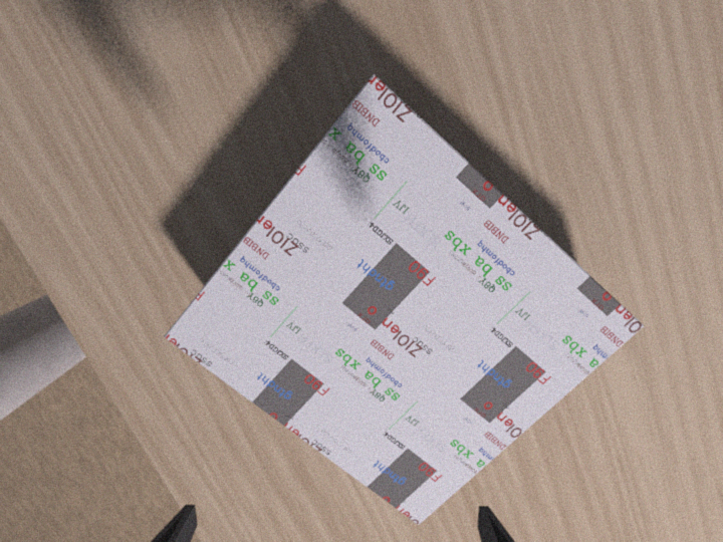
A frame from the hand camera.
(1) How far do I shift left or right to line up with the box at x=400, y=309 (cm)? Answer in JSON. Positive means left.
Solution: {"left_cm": -2.6}
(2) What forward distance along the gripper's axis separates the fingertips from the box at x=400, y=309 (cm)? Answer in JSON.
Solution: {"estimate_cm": 10.8}
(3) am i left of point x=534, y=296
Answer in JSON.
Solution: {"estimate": true}
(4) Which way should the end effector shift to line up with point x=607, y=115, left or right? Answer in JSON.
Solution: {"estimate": "right"}
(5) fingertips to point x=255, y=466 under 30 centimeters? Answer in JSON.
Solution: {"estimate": true}
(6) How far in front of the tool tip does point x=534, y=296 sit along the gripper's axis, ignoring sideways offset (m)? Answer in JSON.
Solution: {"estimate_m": 0.107}
